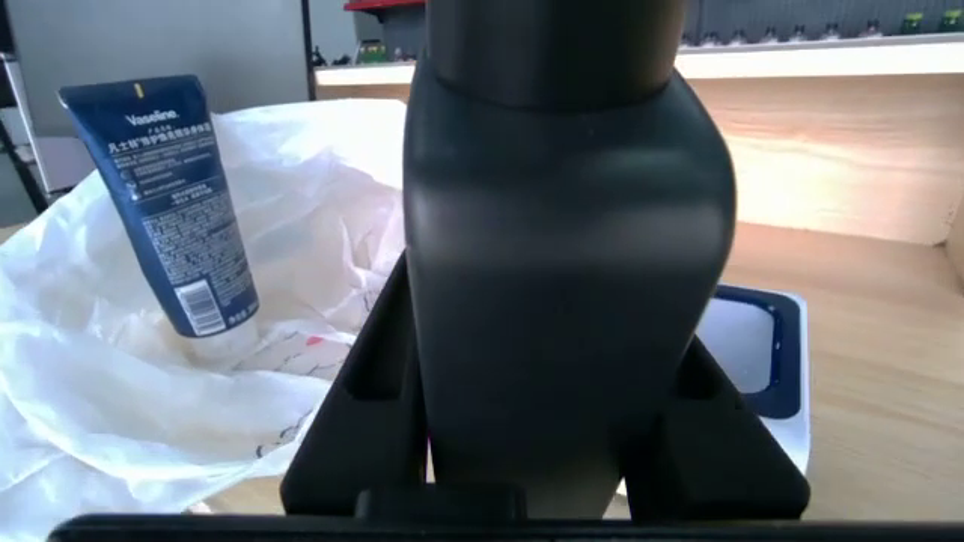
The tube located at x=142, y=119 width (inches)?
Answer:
2.8 in
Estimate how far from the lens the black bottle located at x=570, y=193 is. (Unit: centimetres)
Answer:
5.1 cm
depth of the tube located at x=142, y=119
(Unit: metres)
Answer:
0.321 m
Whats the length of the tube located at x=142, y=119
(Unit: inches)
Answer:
7.9 in
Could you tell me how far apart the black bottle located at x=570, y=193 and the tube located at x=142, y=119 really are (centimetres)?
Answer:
36.7 cm
